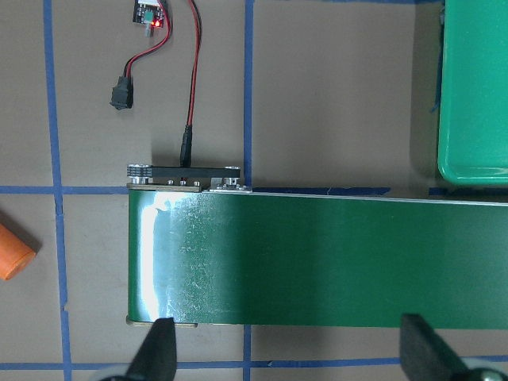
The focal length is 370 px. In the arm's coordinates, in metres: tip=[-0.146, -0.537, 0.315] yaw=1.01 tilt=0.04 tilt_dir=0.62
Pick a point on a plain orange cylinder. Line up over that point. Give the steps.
Plain orange cylinder: pixel (17, 254)
Going straight down, the gripper lands at: (258, 216)
Offset right in the image ≈ -0.295 m
Offset up in the image ≈ -0.051 m
Image right, in the arm's axes = (cos(yaw), sin(yaw)) = (cos(1.01), sin(1.01)) = (0.532, 0.847)
Image up, in the arm's axes = (-sin(yaw), cos(yaw)) = (-0.847, 0.532)
Move = offset right × image right + offset up × image up = -0.295 × (0.532, 0.847) + (-0.051) × (-0.847, 0.532) = (-0.114, -0.277) m
Target = tip + move = (-0.146, -0.537) + (-0.114, -0.277) = (-0.260, -0.814) m
Distance to move = √((-0.114)² + (-0.277)²) = 0.300 m
Lined up before the move (within 0.02 m)? 0.300 ≥ 0.02, so no
